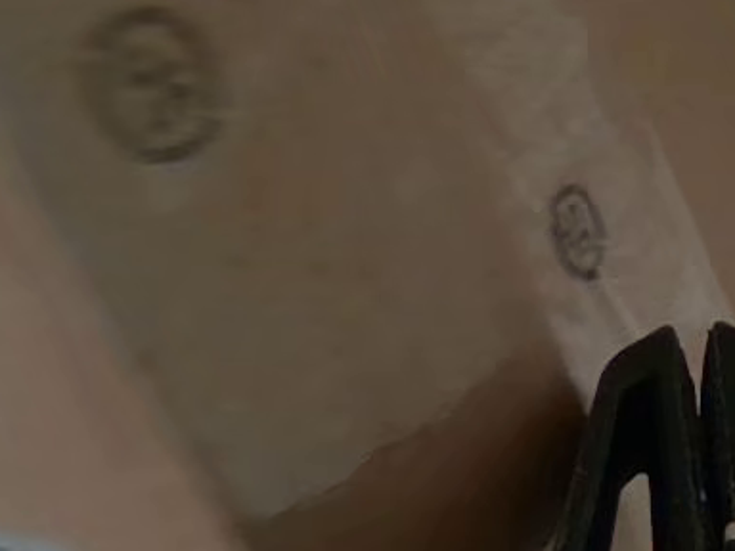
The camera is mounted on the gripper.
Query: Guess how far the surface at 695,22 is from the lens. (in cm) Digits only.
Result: 15.0
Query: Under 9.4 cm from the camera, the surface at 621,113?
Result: no
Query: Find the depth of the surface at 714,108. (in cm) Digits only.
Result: 15.3
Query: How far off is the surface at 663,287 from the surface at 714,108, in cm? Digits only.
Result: 2.9
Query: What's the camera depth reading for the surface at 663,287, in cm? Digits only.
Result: 13.7
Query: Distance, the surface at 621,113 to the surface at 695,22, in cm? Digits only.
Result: 2.5
